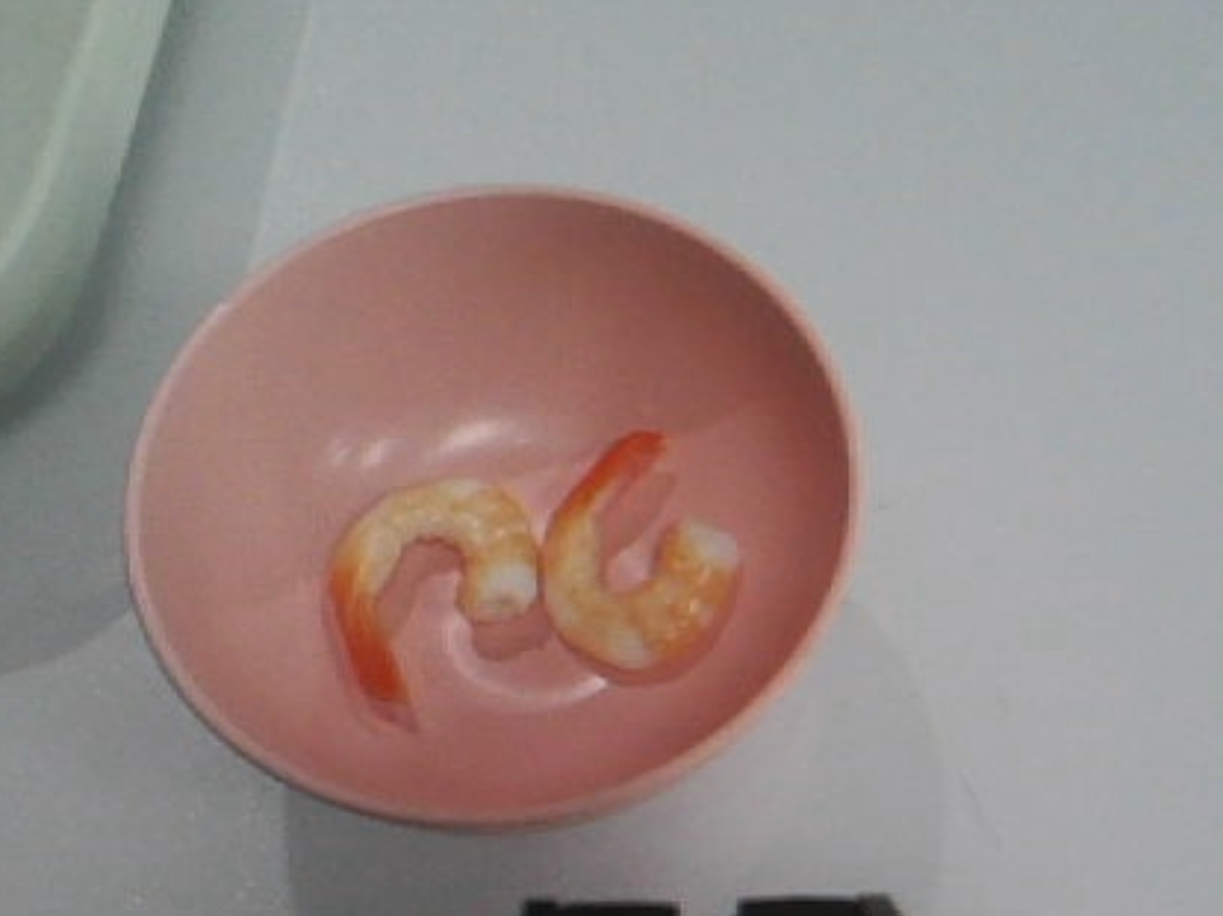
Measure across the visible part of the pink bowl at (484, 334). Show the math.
Physical size ≈ 13.3 cm
Edges: (128, 508), (856, 508)
Size in the image = 856 - 128 = 728 px
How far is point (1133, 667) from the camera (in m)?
0.317
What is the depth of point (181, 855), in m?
0.302
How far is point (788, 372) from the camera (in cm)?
29.0
